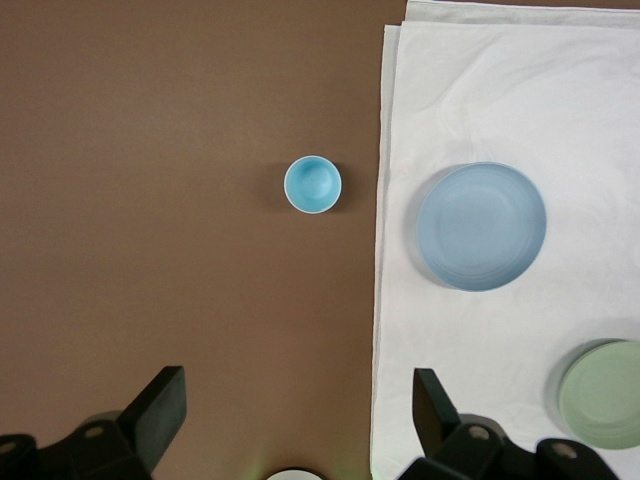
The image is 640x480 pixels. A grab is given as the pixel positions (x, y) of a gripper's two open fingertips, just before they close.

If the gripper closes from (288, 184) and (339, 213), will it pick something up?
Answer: No

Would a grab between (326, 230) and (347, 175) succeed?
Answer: No

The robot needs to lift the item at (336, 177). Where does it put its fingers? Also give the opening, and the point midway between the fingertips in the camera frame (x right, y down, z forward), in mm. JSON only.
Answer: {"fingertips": [[283, 181], [343, 182]], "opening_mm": 90, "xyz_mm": [-15, -95, 587]}

